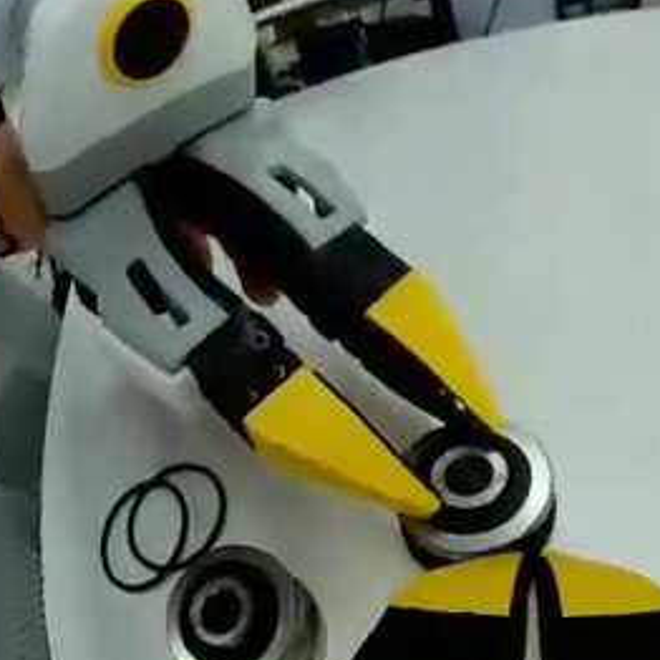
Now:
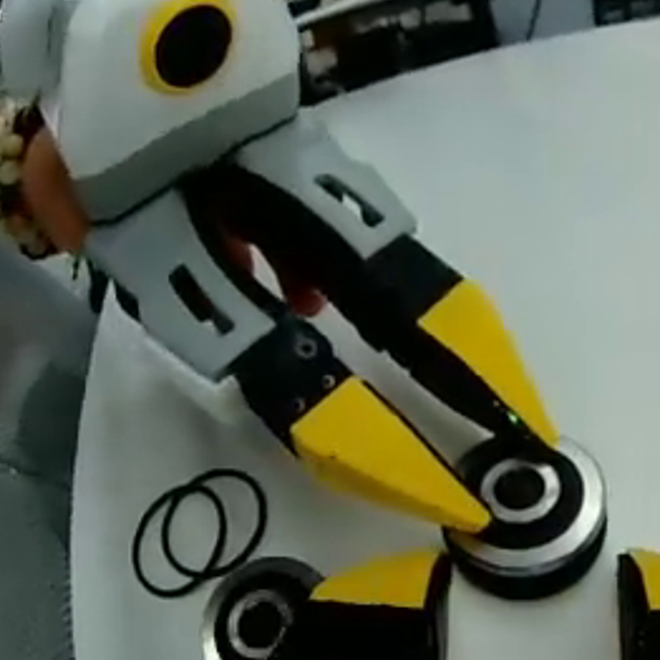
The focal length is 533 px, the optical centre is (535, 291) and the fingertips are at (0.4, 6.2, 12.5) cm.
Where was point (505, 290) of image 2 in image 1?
[454, 281]
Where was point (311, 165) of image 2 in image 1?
[265, 156]
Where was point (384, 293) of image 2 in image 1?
[335, 283]
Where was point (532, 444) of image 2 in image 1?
[480, 431]
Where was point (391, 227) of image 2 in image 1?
[342, 218]
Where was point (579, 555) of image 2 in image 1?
[526, 540]
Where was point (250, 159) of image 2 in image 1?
[205, 152]
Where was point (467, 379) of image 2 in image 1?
[415, 368]
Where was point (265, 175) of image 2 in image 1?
[220, 166]
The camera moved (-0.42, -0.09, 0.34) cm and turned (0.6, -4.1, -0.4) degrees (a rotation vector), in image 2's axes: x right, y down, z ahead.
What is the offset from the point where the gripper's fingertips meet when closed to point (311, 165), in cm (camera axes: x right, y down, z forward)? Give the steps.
Same point in image 1: (265, 156)
Lens distortion: too large to triangulate
Estimated depth ≈ 14.2 cm
Right of the camera ≈ -6.5 cm
Down from the camera ≈ -3.7 cm
Offset = (right, down, depth) − fingertips = (-6.5, -3.7, 14.2) − (0.4, 6.2, 12.5) = (-6.9, -9.9, 1.7) cm
Between the fingers? no
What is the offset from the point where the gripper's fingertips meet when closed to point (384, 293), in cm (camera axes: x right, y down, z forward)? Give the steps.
Same point in image 1: (335, 283)
Lens distortion: small
Corrected for the turn = (335, 283) rotated by (-0.6, 4.1, 0.4) degrees = (378, 287)
Parallax in x = 378 − 384 = -6 px, too small to triangulate
Estimated depth ≈ 13.4 cm
Right of the camera = (x − centre x) × depth ÷ focal length = (384 − 535) × 13.4 ÷ 533 = -3.8 cm
Down from the camera = (y − centre y) × depth ÷ focal length = (293 − 291) × 13.4 ÷ 533 = 0.1 cm
Offset = (right, down, depth) − fingertips = (-3.8, 0.1, 13.4) − (0.4, 6.2, 12.5) = (-4.2, -6.1, 0.9) cm
Between the fingers? no
